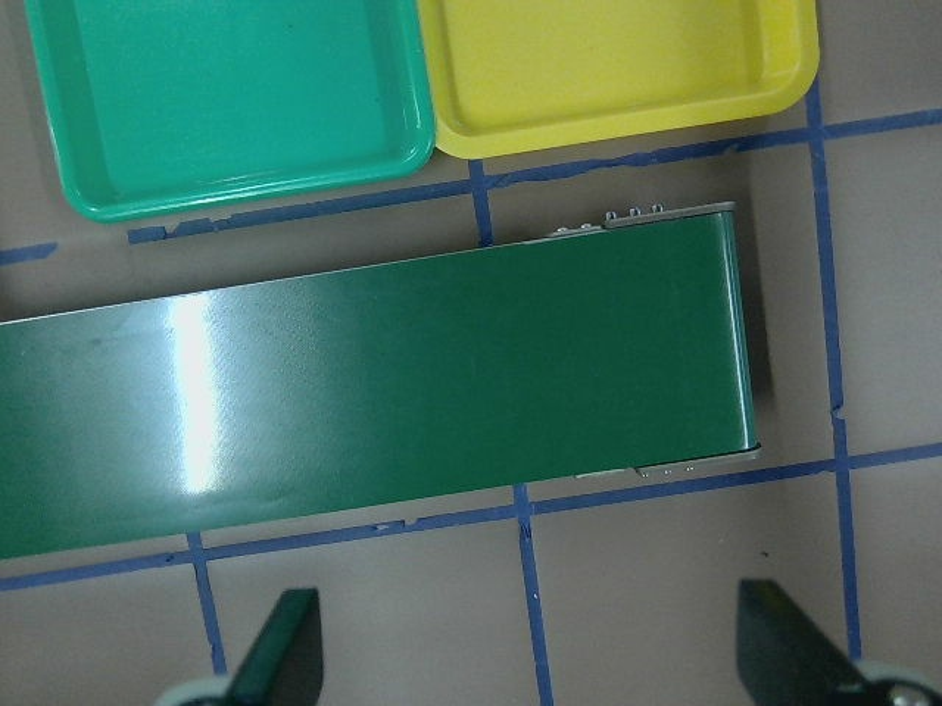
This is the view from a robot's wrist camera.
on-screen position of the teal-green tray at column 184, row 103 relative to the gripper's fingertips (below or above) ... Above.
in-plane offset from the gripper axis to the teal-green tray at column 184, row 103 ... Left: 0.211 m; up: 0.193 m.
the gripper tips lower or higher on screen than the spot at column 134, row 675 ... Higher.
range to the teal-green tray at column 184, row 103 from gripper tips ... 0.437 m.
